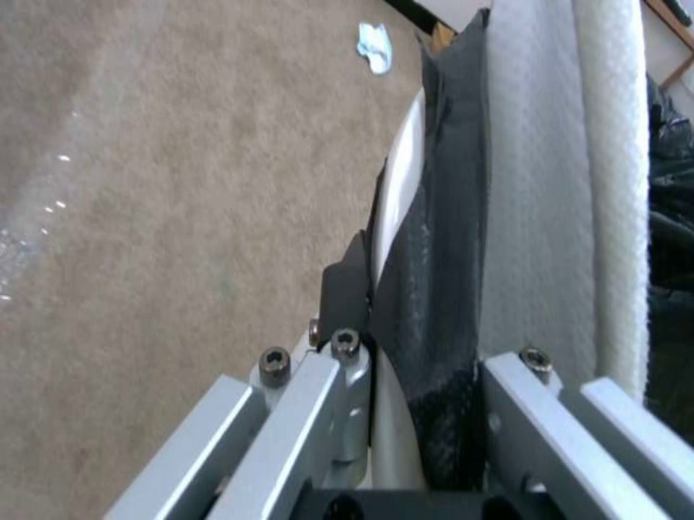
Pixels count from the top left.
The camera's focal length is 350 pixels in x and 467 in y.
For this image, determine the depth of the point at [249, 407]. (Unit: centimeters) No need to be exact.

8 centimeters

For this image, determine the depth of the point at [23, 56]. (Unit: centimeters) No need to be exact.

51 centimeters

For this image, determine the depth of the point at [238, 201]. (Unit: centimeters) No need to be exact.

59 centimeters

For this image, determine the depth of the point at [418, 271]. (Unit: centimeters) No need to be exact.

10 centimeters

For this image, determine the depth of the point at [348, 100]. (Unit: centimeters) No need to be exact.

85 centimeters

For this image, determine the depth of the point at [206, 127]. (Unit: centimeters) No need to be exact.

62 centimeters

